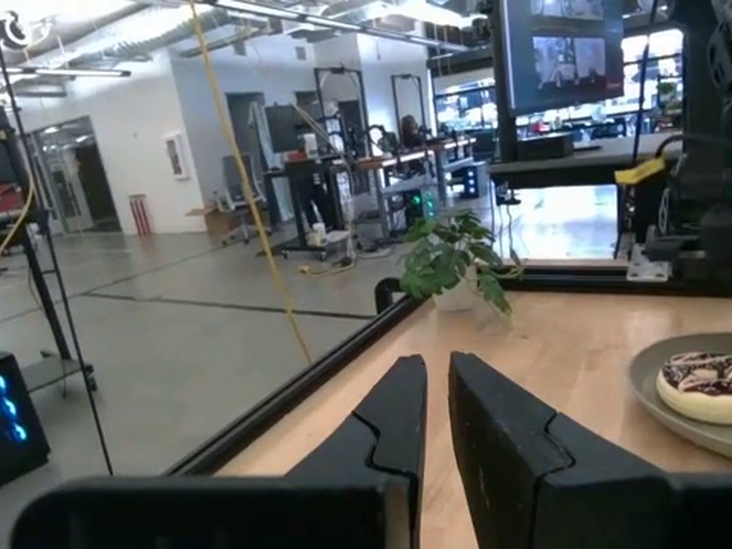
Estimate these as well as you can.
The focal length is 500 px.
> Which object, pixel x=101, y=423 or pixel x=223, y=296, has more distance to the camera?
pixel x=223, y=296
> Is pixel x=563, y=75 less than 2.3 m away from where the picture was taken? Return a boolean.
true
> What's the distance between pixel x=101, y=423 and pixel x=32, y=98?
~4.70 m
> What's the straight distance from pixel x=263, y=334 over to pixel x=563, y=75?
~2.33 m
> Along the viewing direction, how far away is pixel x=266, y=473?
~0.42 m
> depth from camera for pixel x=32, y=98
~5.46 m
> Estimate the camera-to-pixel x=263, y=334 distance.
~3.07 m
